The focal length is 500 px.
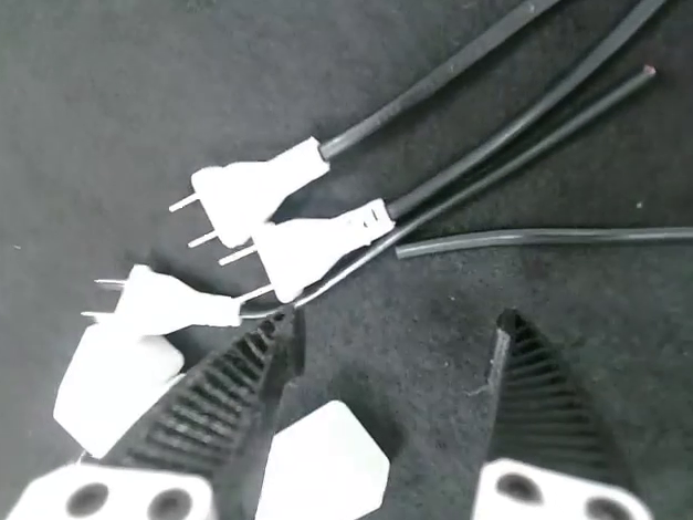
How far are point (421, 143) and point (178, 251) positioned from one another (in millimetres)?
91

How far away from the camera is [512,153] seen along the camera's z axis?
5.06 inches

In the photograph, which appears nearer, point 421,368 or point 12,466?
point 421,368

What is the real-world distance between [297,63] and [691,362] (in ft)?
0.426

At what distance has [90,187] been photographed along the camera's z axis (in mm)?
176

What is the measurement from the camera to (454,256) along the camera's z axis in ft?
0.462

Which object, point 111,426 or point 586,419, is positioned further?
point 111,426

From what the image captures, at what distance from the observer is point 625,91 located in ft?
0.383

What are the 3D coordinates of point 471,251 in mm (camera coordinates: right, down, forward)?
(34, -2, 139)

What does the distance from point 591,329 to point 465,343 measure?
1.30 inches

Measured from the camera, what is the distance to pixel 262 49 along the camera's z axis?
14.2 cm

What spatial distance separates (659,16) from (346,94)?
0.246ft

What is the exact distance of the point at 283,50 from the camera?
14.0cm

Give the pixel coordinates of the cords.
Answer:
(518,127)

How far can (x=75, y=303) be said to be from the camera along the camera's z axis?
195 millimetres

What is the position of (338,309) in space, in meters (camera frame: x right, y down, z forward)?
(-0.002, 0.015, 0.157)

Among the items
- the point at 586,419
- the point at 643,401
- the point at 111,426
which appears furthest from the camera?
the point at 111,426

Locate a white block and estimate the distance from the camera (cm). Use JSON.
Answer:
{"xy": [319, 480], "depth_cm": 15.3}

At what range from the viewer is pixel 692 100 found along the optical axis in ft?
0.372
